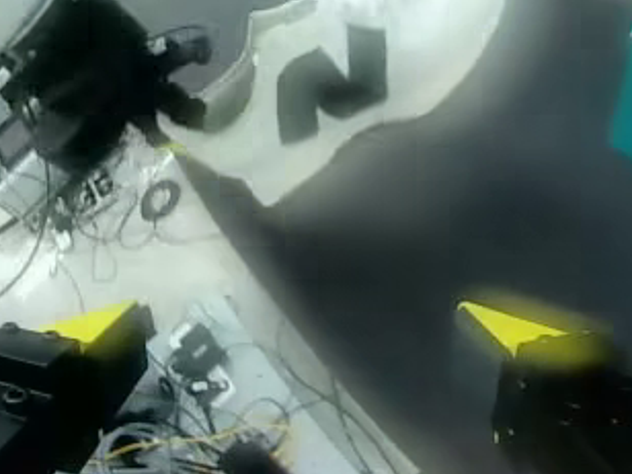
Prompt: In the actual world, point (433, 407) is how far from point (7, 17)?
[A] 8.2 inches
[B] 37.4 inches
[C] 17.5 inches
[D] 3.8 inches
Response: C

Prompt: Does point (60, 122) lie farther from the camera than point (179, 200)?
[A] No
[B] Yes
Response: A

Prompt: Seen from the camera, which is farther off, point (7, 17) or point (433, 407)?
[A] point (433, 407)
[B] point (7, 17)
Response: A

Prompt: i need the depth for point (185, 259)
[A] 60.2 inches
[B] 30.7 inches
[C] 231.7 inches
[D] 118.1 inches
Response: A

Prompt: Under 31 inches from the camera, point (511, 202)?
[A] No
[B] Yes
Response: B

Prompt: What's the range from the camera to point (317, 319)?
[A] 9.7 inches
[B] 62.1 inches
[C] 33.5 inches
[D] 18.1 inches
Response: D

